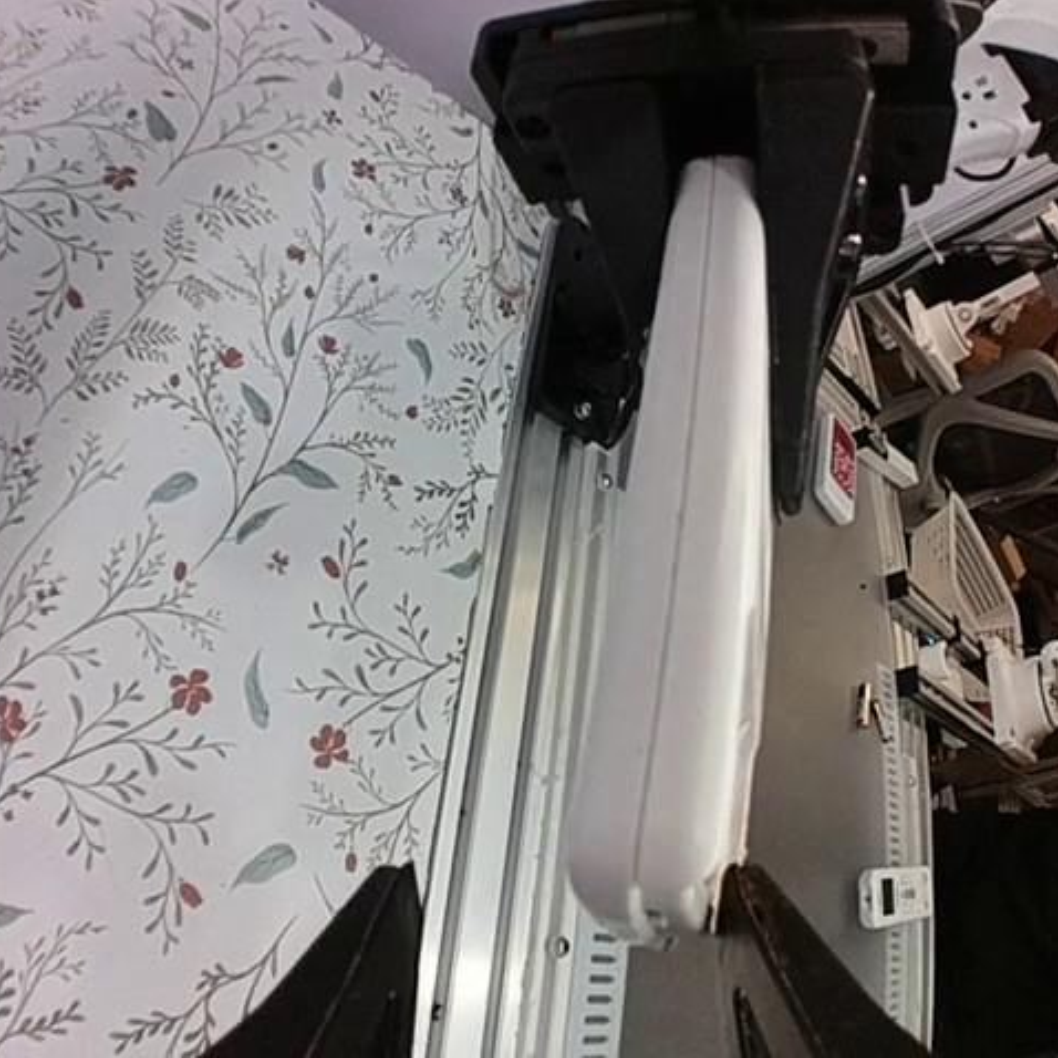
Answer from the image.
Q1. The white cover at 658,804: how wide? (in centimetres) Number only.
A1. 2

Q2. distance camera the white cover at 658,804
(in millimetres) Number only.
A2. 65

